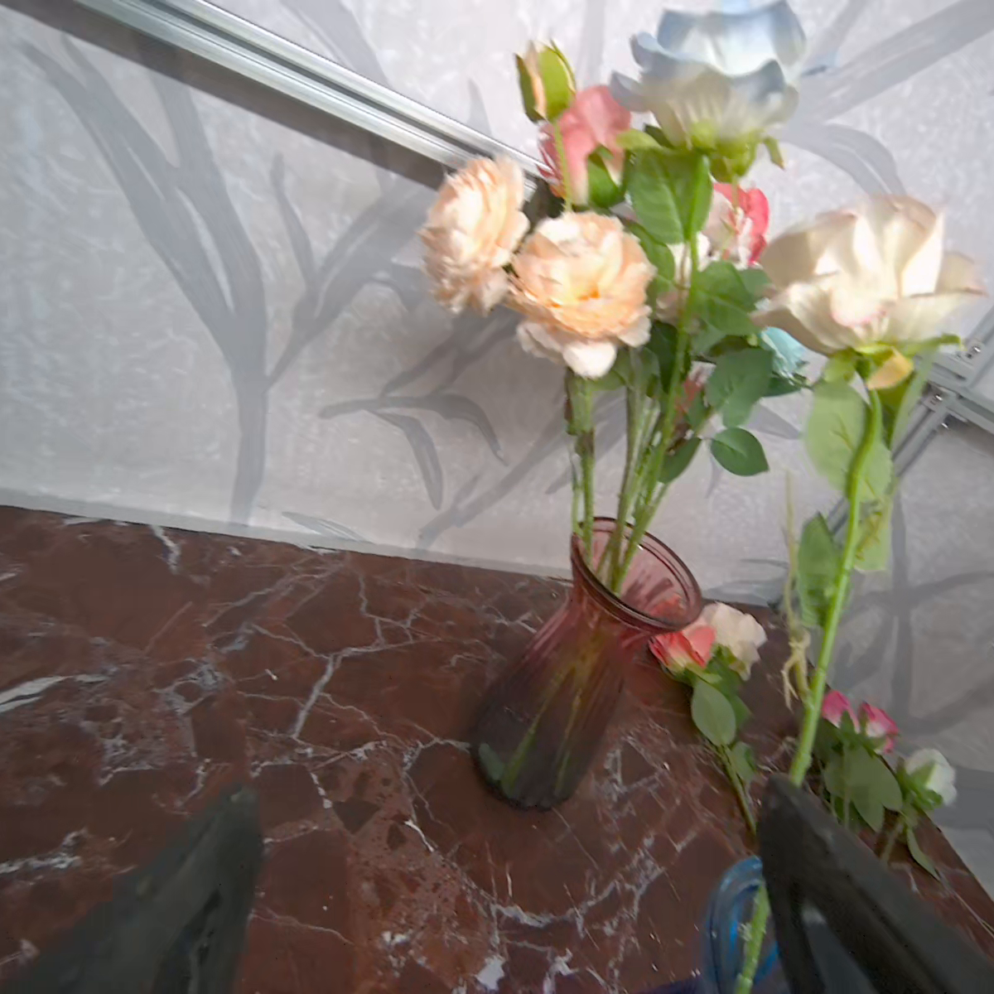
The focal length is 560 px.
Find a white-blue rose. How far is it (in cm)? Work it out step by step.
Position in the image: (722, 60)
Edge pixels: (610, 85), (799, 70)
Size in the image = √((799 − 610)² + (85 − 70)²) = 190 px
Real size ≈ 8.6 cm
Depth = focal length × real size / size in the image = 560 × 8.6 / 190 = 25.3 cm
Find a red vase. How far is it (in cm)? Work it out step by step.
Position in the image: (551, 698)
Edge pixels: (490, 783), (659, 542)
Size in the image = √((659 − 490)² + (783 − 542)²) = 294 px
Real size ≈ 22.4 cm
Depth = focal length × real size / size in the image = 560 × 22.4 / 294 = 42.7 cm
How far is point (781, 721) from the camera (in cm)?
66.7
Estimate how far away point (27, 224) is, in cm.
41.9
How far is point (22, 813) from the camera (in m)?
0.330
